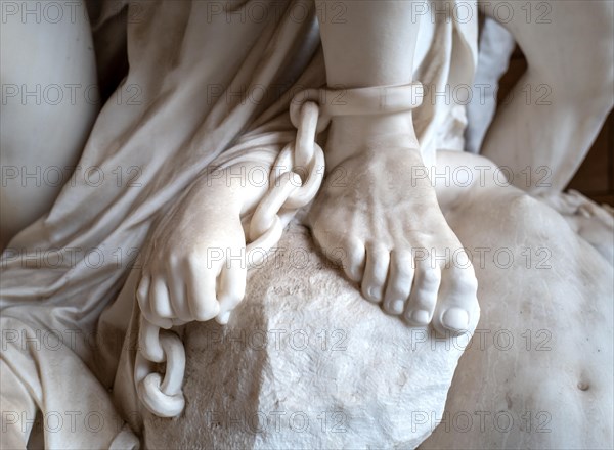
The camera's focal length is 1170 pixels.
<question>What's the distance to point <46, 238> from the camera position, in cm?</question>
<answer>125.5cm.</answer>
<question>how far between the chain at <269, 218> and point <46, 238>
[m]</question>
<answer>0.291m.</answer>
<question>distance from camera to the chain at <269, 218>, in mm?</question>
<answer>1099mm.</answer>
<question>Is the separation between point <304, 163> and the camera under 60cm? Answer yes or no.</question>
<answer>No.</answer>
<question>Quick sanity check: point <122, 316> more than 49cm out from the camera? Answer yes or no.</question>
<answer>Yes.</answer>
